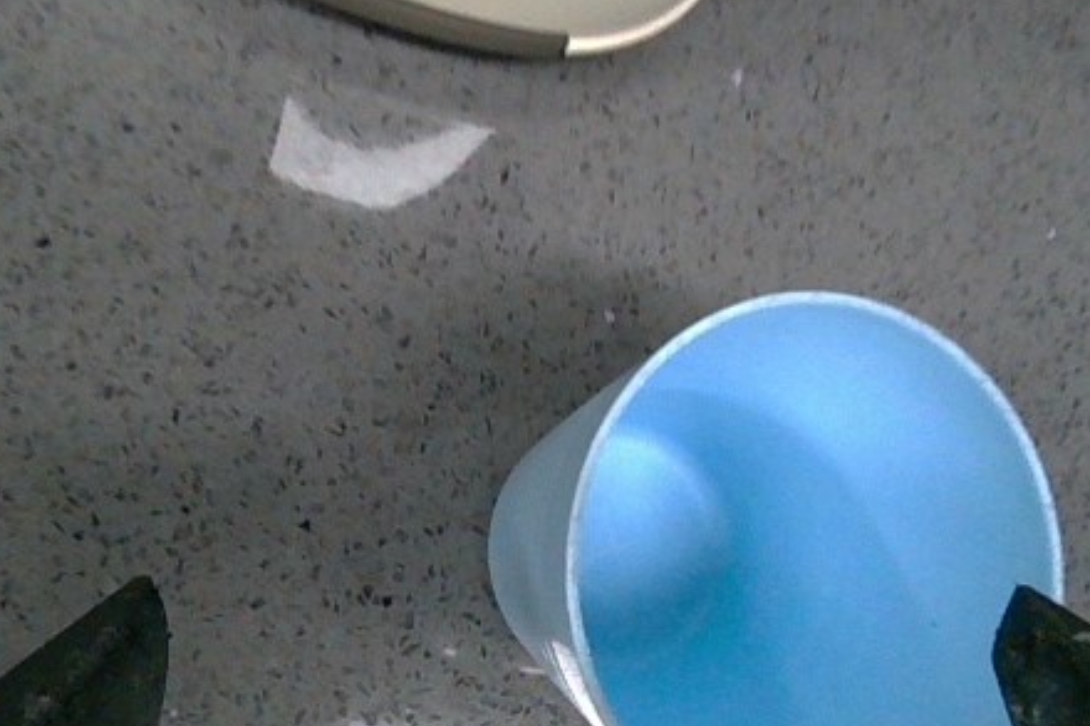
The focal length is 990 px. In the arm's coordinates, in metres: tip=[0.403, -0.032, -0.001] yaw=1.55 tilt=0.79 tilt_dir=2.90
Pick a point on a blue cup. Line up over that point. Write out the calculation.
Blue cup: pixel (764, 551)
Spot straight below the gripper: (408, 650)
Offset right in the picture ≈ 0.072 m
Offset up in the picture ≈ 0.021 m
Picture right, in the arm's axes = (cos(yaw), sin(yaw)) = (cos(1.55), sin(1.55)) = (0.021, 1.000)
Picture up, in the arm's axes = (-sin(yaw), cos(yaw)) = (-1.000, 0.021)
Move = offset right * picture right + offset up * picture up = 0.072 * (0.021, 1.000) + 0.021 * (-1.000, 0.021) = (-0.019, 0.072) m
New position = tip + move = (0.403, -0.032) + (-0.019, 0.072) = (0.384, 0.040) m
Distance to move = sqrt((-0.019)^2 + 0.072^2) = 0.074 m
Already lined up (within 0.02 m)? 0.074 >= 0.02, so no
